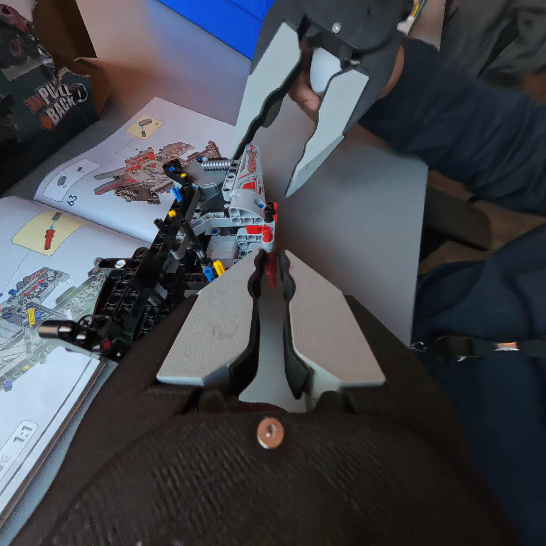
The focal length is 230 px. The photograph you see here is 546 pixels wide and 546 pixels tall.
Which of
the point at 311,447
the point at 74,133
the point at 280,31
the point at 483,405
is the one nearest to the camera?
the point at 311,447

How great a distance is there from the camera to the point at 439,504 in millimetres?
41

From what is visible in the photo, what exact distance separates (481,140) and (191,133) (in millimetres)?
356

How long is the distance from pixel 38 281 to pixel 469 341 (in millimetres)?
366

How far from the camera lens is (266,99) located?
18.1 cm

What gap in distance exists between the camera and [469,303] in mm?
252

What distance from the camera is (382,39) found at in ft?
0.523

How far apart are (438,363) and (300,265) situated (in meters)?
0.224

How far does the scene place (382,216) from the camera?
268 mm

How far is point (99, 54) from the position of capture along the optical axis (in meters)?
0.302

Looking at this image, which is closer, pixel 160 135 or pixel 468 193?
pixel 160 135

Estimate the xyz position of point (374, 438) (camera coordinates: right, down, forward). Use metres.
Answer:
(0.022, 0.035, 0.049)

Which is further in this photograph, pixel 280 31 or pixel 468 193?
pixel 468 193

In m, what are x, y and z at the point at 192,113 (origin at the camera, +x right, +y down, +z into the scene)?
(-0.099, -0.198, 0.284)

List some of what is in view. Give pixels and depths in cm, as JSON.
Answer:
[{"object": "open instruction booklet", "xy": [103, 165], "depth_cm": 21.5}, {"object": "grey table", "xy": [339, 236], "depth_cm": 24.3}, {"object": "dark set box", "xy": [44, 97], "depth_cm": 19.6}, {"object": "red pin", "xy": [270, 267], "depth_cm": 15.1}, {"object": "panel", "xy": [251, 177], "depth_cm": 17.0}]

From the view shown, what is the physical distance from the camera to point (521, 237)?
26.5 centimetres

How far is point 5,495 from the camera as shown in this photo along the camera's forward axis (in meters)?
0.117

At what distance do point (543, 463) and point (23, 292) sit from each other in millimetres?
391
